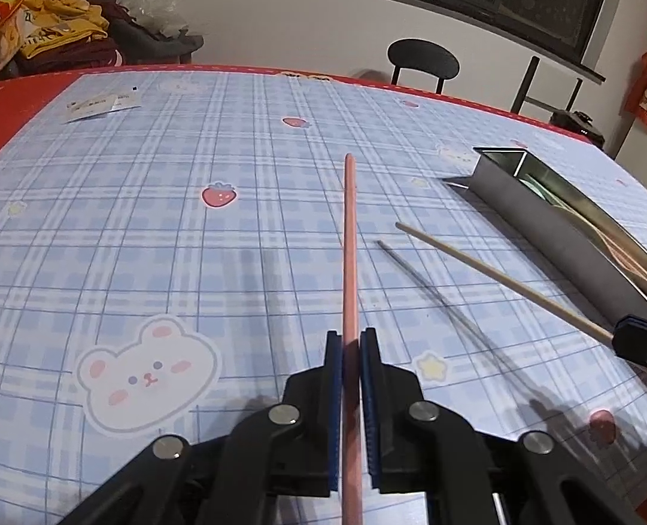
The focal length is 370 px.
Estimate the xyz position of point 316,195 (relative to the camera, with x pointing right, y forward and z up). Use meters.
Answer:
(-0.005, 0.268, 0.049)

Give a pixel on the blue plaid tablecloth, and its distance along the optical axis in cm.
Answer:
[137,203], 22.6 cm

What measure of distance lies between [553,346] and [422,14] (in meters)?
1.317

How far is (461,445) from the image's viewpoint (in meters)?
0.067

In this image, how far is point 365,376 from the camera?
9.7cm

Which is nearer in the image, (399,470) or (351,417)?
(399,470)

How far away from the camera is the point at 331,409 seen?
8.4 cm

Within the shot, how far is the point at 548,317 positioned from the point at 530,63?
157.4 cm

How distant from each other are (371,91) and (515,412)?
49.0 cm

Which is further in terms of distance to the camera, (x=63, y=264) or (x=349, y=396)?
(x=63, y=264)

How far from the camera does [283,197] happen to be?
0.849 feet

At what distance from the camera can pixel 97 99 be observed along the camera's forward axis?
33.4 centimetres

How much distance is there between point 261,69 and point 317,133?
241 millimetres

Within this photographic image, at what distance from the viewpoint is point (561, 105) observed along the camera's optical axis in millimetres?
1426

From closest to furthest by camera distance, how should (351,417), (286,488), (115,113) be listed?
(286,488) → (351,417) → (115,113)

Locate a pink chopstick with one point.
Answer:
(350, 239)

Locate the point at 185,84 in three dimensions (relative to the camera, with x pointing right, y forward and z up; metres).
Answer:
(-0.181, 0.411, 0.227)

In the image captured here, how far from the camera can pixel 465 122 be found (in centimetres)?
49.8

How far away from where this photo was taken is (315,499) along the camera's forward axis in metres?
0.119
